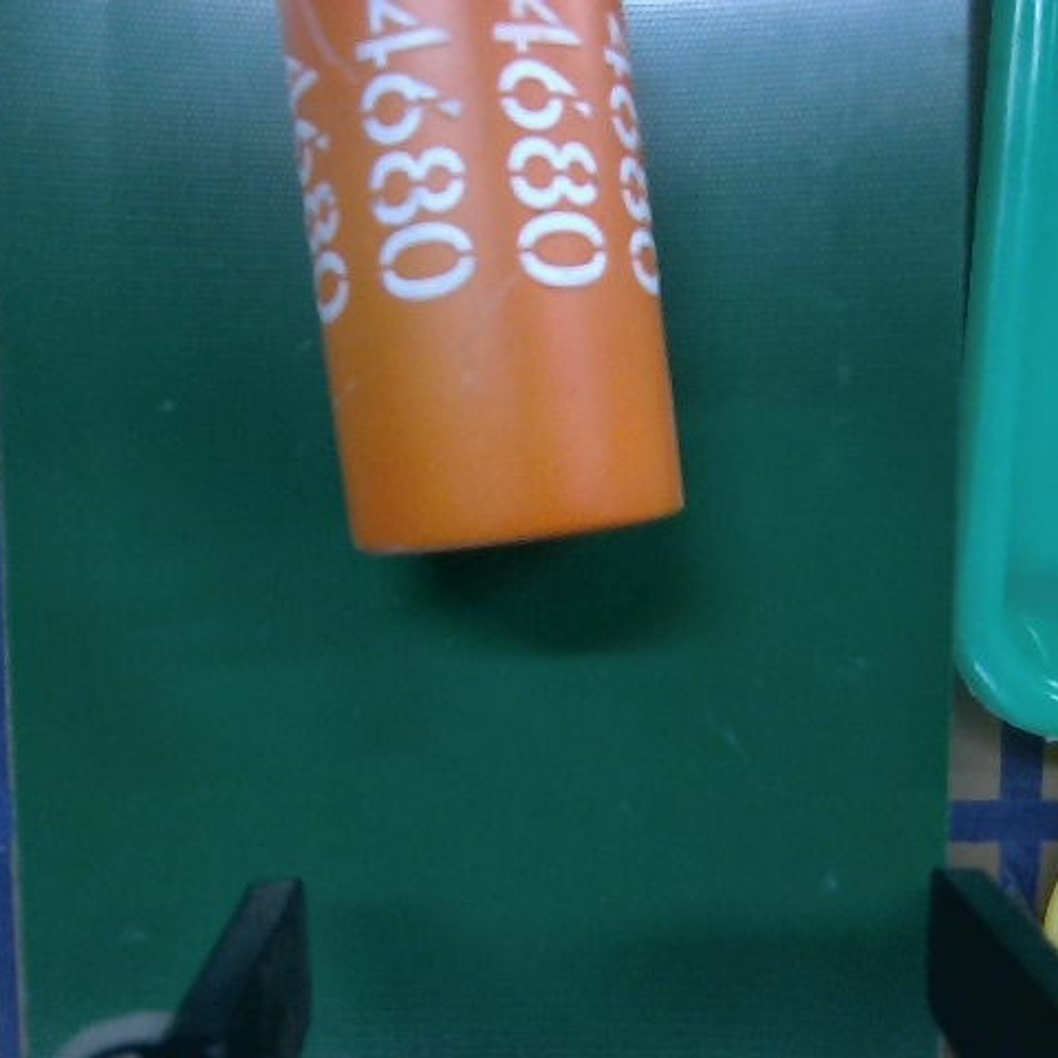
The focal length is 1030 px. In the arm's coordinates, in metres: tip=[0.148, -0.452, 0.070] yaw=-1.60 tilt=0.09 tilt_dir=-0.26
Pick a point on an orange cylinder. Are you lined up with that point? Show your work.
Orange cylinder: at (470, 164)
Going straight down, the gripper lands at: (608, 888)
Error right in the image ≈ -0.018 m
Error up in the image ≈ 0.101 m
Image right, in the arm's axes = (cos(yaw), sin(yaw)) = (cos(-1.60), sin(-1.60)) = (-0.029, -1.000)
Image up, in the arm's axes = (-sin(yaw), cos(yaw)) = (1.000, -0.029)
Move = error right · image right + error up · image up = -0.018 · (-0.029, -1.000) + 0.101 · (1.000, -0.029) = (0.102, 0.015) m
Target = tip + move = (0.148, -0.452) + (0.102, 0.015) = (0.250, -0.437) m
Length of the move = √(0.102² + 0.015²) = 0.103 m
Lined up (within 0.02 m)? 0.103 ≥ 0.02, so no
